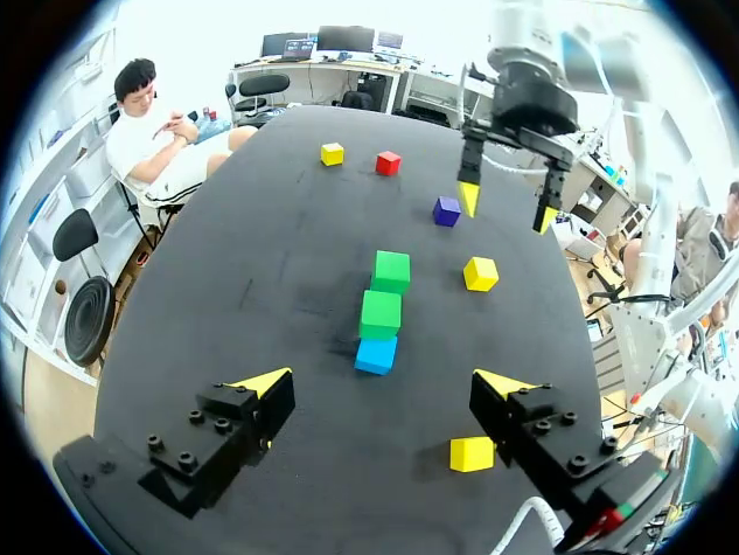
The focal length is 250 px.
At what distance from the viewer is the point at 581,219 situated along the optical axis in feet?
5.298

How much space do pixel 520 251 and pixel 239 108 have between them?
7.535 ft

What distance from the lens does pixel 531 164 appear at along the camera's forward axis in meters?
1.658

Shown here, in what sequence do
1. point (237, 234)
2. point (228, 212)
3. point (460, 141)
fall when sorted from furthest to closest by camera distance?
point (460, 141)
point (228, 212)
point (237, 234)

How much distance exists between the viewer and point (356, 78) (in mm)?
2045

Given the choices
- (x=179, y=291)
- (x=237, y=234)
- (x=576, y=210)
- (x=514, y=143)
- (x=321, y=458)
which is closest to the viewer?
(x=321, y=458)

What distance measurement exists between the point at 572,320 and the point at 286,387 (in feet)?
1.312

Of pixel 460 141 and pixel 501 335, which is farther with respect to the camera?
pixel 460 141

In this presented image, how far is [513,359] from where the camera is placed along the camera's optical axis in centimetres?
24.0

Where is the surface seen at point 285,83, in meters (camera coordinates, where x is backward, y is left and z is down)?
(-1.067, 0.518, -1.158)

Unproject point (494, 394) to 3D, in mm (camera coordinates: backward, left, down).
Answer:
(-75, -46, 43)

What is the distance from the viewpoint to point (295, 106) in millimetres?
591

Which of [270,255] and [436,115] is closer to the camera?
[270,255]

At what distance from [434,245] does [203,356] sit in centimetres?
30.8

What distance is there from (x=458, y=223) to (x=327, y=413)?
31.4cm

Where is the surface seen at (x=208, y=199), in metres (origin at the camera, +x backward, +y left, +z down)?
(-0.321, 0.262, -0.127)

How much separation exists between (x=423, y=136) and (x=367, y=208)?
0.355 meters

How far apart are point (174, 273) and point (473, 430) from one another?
0.388 m

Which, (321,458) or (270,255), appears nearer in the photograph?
(321,458)

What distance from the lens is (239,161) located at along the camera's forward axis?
1.272 ft

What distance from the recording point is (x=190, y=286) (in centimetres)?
23.7

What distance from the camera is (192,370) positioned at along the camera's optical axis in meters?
0.187

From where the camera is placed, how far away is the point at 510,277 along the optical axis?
0.310 metres
